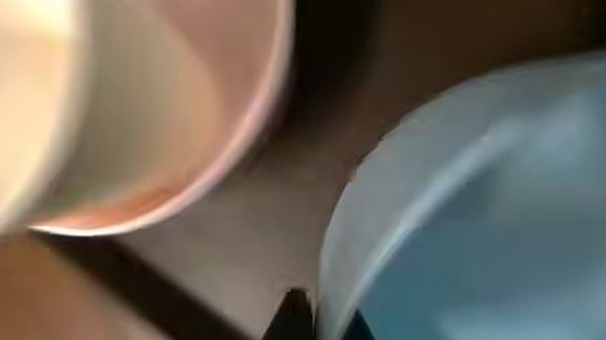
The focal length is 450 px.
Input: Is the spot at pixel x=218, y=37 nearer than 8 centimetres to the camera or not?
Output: No.
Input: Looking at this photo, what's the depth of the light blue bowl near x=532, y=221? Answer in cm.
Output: About 12.7 centimetres.
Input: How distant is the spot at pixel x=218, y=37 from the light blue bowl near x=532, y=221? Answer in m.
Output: About 0.124 metres.
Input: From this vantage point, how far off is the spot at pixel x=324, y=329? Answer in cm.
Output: About 7.6 centimetres.
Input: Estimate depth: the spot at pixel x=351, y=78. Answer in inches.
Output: About 6.4 inches.
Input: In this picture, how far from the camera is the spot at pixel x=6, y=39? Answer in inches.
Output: About 3.9 inches.
